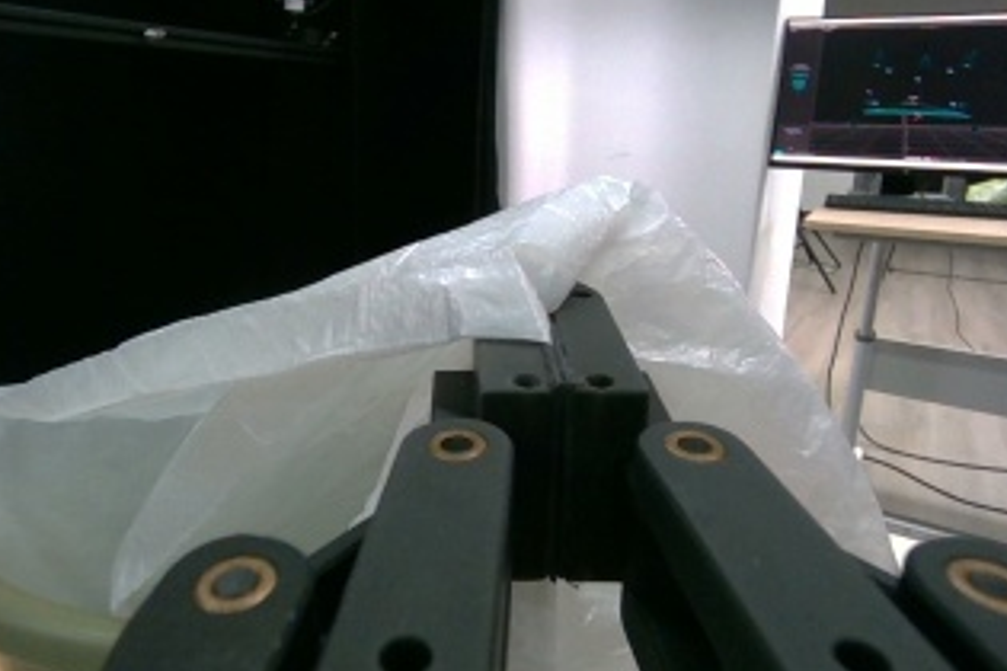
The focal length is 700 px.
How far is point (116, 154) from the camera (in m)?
1.22
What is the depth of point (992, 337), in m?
2.84
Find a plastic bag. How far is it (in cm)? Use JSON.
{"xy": [215, 429], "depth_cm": 13.2}
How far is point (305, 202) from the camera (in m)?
1.59
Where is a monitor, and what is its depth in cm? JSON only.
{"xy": [944, 94], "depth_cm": 155.0}
